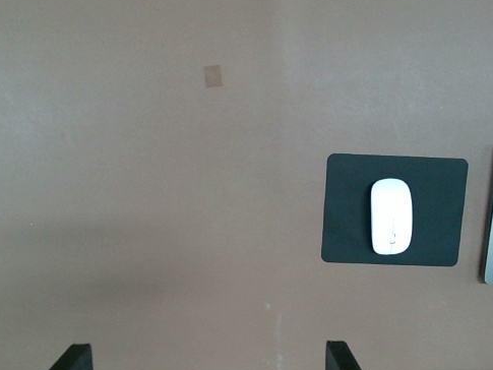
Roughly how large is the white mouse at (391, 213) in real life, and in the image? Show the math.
Physical size ≈ 11.0 cm
Opposite edges: (391, 178), (391, 254)
Size in the image = 254 - 178 = 76 px
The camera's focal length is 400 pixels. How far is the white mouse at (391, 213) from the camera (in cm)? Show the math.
Depth = focal length * physical size / size in the image = 400 * 11.0 / 76 = 57.9 cm
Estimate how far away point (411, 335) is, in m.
0.606
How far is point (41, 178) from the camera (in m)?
0.577
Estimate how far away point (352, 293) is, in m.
0.598
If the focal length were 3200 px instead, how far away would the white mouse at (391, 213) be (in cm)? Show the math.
Depth = focal length * physical size / size in the image = 3200 * 11.0 / 76 = 463.2 cm
